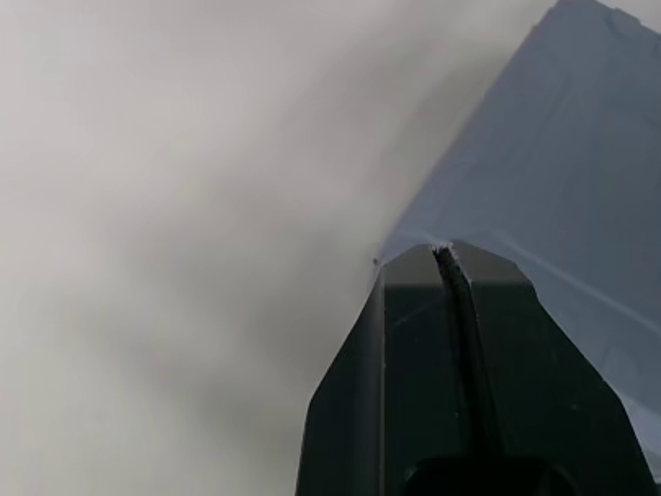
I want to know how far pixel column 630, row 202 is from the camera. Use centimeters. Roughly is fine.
22 cm.

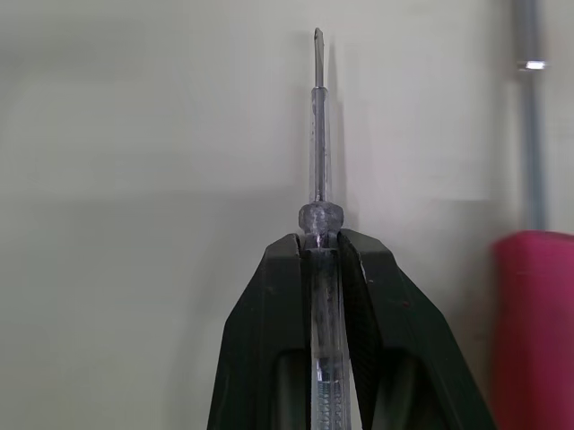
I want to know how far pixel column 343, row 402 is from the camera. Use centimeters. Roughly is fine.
9 cm.

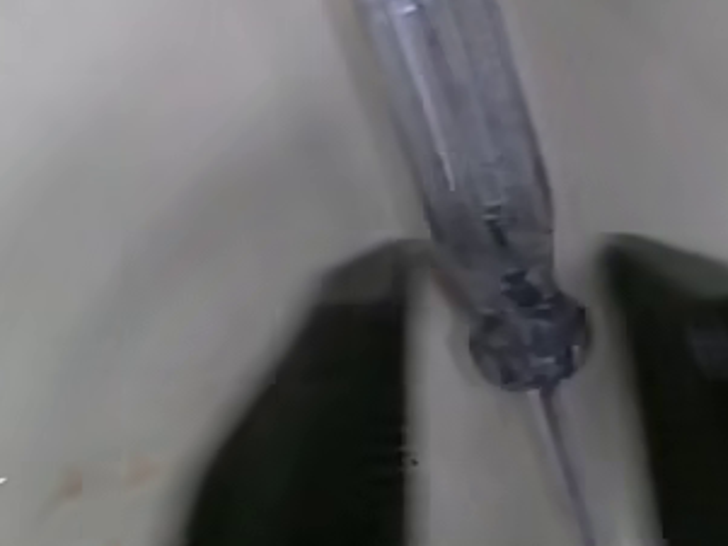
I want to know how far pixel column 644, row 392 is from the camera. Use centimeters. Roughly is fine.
8 cm.

